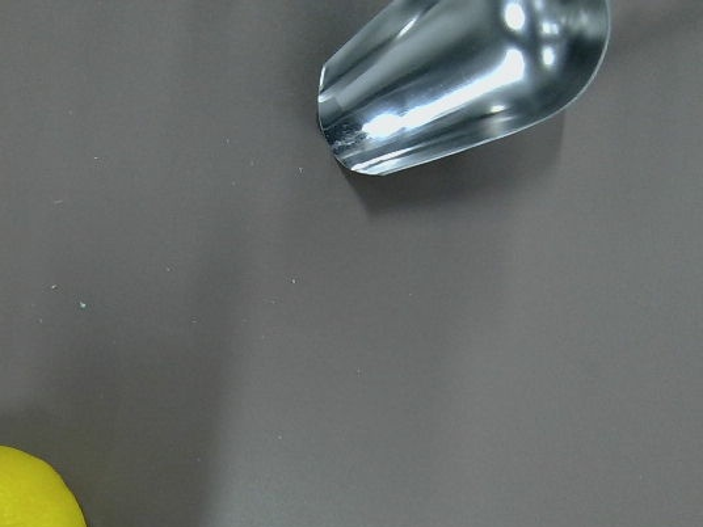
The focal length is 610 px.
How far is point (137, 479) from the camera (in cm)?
33.4
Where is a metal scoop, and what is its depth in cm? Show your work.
Pixel: (442, 78)
Opposite edges: (320, 87), (585, 87)
Apparent span = 585 - 320 = 265 px
Physical span ~ 13.2 cm
Depth = focal length * physical span / apparent span = 610 * 13.2 / 265 = 30.4 cm
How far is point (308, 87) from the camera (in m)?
0.339
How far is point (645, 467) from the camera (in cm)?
32.8
